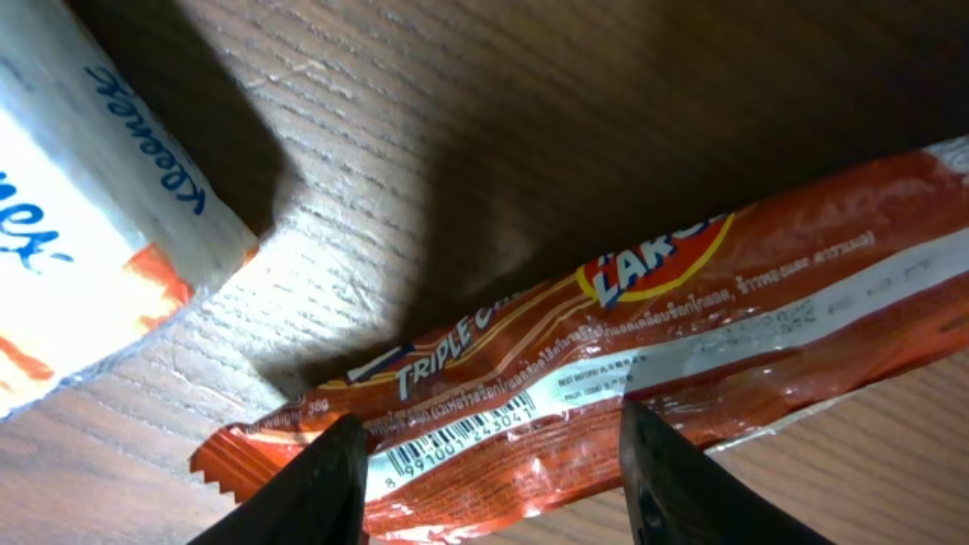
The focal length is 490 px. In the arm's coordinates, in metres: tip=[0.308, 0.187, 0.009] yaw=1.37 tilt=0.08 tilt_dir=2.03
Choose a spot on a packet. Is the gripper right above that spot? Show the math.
Packet: pixel (123, 239)
Going straight down, the gripper lands at: (478, 441)
Error right in the picture ≈ -0.050 m
Error up in the picture ≈ 0.046 m
Picture right, in the arm's axes = (cos(yaw), sin(yaw)) = (cos(1.37), sin(1.37)) = (0.199, 0.980)
Picture up, in the arm's axes = (-sin(yaw), cos(yaw)) = (-0.980, 0.199)
Move = error right × picture right + error up × picture up = -0.050 × (0.199, 0.980) + 0.046 × (-0.980, 0.199) = (-0.055, -0.040) m
Target = tip + move = (0.308, 0.187) + (-0.055, -0.040) = (0.253, 0.147) m
Length of the move = √((-0.055)² + (-0.040)²) = 0.068 m
Lined up (within 0.02 m)? 0.068 ≥ 0.02, so no
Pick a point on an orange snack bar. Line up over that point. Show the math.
Orange snack bar: pixel (768, 308)
Going straight down, the gripper lands at: (478, 441)
Error right in the picture ≈ 0.052 m
Error up in the picture ≈ 0.029 m
Picture right, in the arm's axes = (cos(yaw), sin(yaw)) = (cos(1.37), sin(1.37)) = (0.199, 0.980)
Picture up, in the arm's axes = (-sin(yaw), cos(yaw)) = (-0.980, 0.199)
Move = error right × picture right + error up × picture up = 0.052 × (0.199, 0.980) + 0.029 × (-0.980, 0.199) = (-0.018, 0.057) m
Target = tip + move = (0.308, 0.187) + (-0.018, 0.057) = (0.290, 0.244) m
Length of the move = √((-0.018)² + 0.057²) = 0.060 m
Lined up before the move (within 0.02 m)? 0.060 ≥ 0.02, so no
